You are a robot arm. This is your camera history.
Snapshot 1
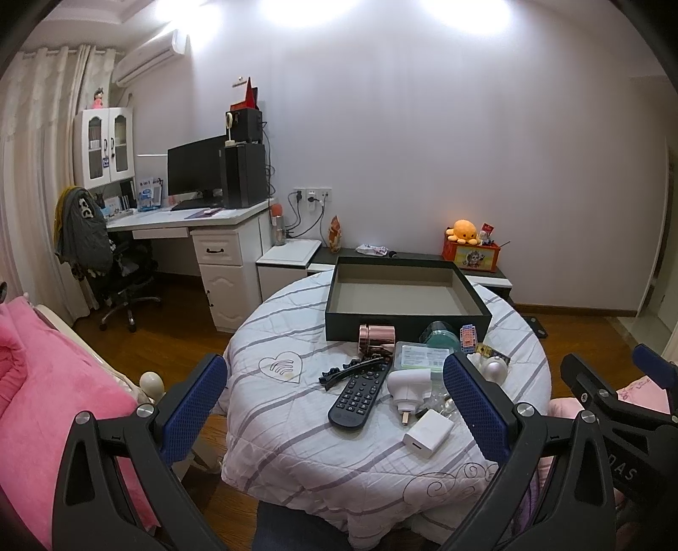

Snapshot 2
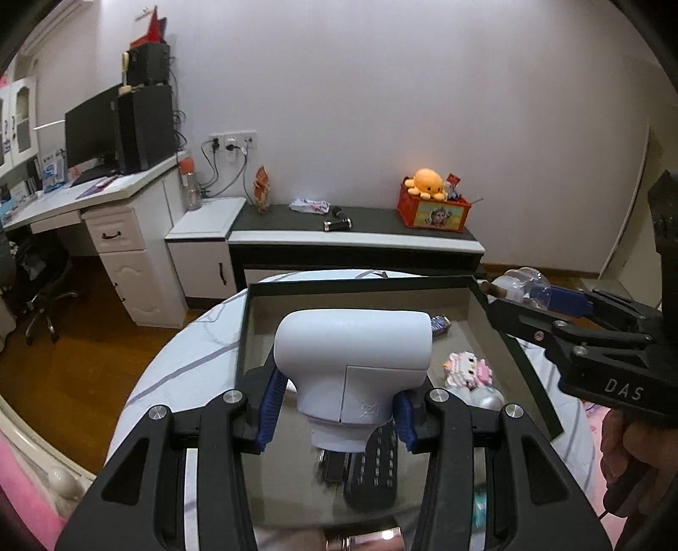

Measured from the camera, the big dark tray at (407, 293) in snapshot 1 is 0.56 metres away.
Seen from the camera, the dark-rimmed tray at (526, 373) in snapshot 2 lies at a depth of 0.20 metres.
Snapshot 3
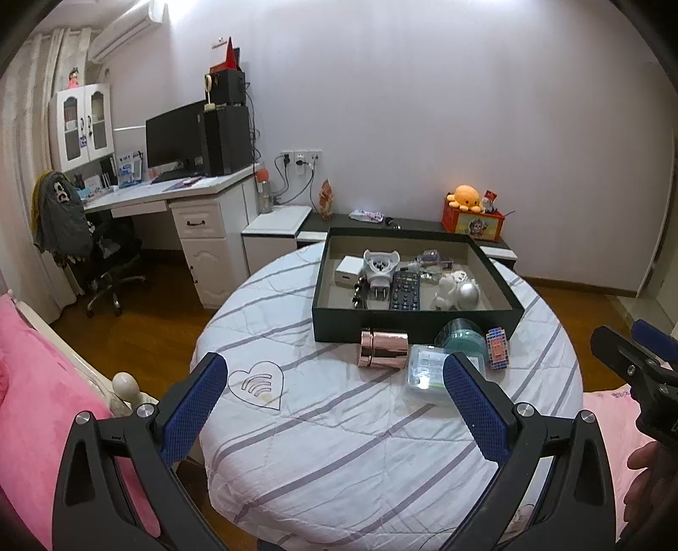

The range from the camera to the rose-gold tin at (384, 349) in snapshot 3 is 0.27 metres.
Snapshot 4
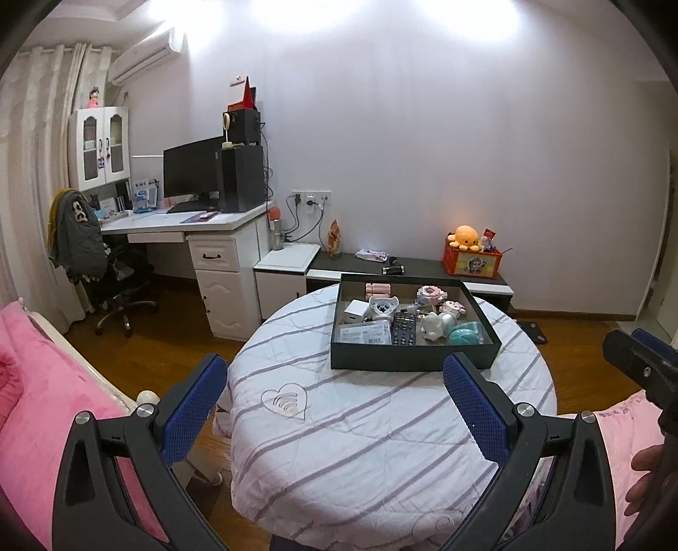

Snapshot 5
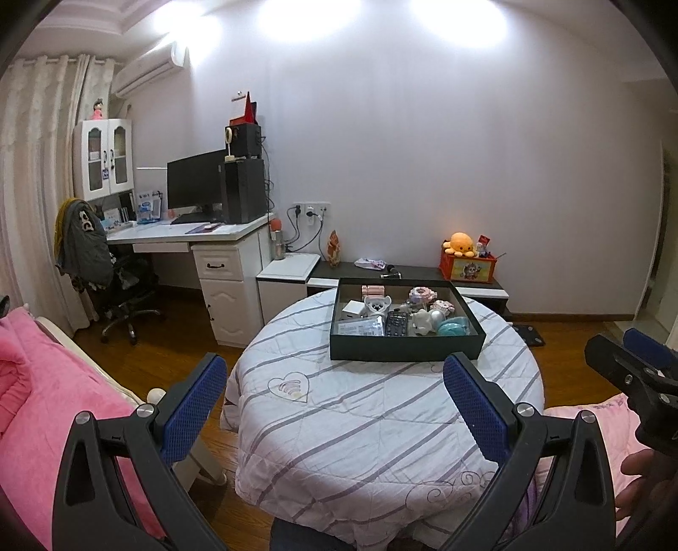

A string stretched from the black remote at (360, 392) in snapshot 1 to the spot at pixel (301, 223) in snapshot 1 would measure 1.51 metres.
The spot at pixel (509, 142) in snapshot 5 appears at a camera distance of 1.24 metres.
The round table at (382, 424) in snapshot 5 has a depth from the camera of 0.31 metres.
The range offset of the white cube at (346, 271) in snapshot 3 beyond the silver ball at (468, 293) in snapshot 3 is 0.08 metres.
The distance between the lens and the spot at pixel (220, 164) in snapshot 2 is 1.14 metres.
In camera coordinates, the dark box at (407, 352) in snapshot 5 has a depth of 0.42 metres.
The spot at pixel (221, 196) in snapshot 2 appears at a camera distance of 1.25 metres.
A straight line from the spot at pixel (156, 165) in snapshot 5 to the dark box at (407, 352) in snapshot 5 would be 2.32 metres long.
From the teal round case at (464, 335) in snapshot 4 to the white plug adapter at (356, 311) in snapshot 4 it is 0.21 metres.
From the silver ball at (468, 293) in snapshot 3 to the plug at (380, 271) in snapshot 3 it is 0.14 metres.
